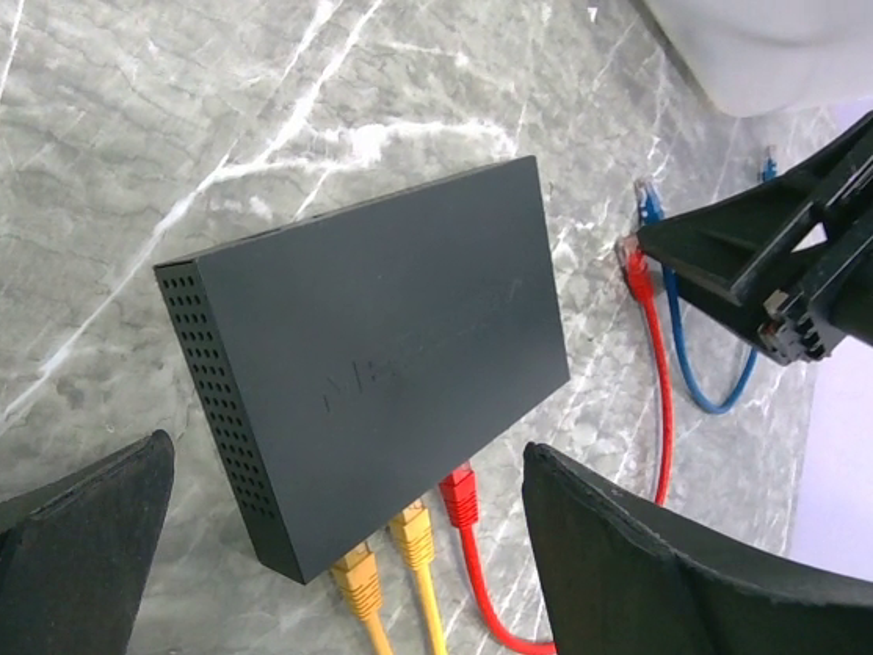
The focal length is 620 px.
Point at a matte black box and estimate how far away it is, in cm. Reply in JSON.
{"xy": [365, 340], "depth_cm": 19.1}
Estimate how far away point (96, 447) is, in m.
0.162
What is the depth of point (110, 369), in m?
0.164
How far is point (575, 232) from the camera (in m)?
0.322
